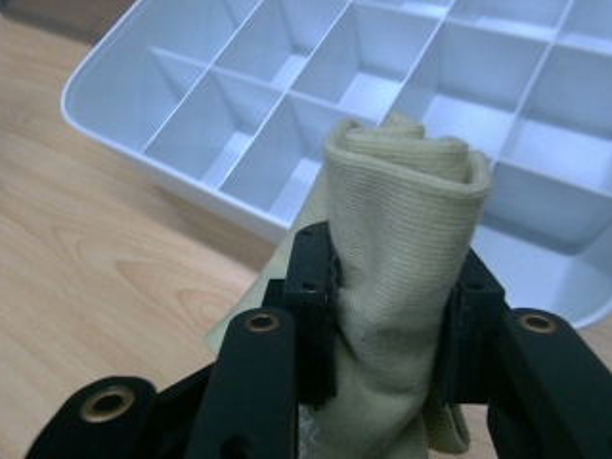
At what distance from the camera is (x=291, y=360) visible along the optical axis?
61 millimetres

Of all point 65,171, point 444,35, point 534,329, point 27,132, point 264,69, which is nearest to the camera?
point 534,329

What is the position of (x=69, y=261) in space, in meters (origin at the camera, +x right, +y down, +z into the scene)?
(-0.167, 0.022, 0.307)

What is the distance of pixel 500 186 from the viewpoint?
0.20 meters

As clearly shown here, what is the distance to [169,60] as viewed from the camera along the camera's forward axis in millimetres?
287

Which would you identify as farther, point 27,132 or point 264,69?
point 27,132

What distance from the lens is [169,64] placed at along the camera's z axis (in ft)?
0.95

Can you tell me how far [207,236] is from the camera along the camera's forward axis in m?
0.28

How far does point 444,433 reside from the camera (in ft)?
0.29

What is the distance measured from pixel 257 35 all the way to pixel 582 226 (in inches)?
9.42

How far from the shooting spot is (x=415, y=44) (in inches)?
10.25

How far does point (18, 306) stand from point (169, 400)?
0.30 m

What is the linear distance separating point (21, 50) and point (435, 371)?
523mm

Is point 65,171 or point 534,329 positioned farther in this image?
point 65,171

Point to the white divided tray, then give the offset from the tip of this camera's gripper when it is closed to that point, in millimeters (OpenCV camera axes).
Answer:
[106,65], offset (-144, -111, 162)

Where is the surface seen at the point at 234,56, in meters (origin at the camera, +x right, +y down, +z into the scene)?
(-0.048, -0.116, 0.283)

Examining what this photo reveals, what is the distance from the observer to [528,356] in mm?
59

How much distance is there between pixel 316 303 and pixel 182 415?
0.03 meters
